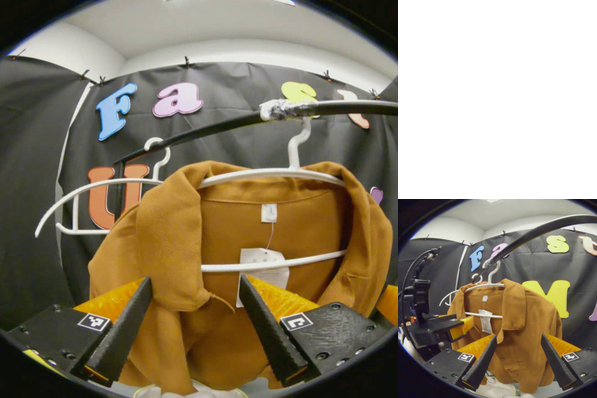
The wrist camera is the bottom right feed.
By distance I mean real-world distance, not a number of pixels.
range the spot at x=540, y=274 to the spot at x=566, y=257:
28.8 cm
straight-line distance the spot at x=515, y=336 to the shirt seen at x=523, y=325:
4.6 cm
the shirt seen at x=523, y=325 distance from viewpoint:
19.5 cm
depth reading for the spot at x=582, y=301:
38.6 cm
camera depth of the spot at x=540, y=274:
57.1 cm
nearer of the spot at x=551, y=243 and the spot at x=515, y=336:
the spot at x=515, y=336
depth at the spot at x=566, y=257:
46.6 cm
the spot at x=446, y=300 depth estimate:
87.8 cm
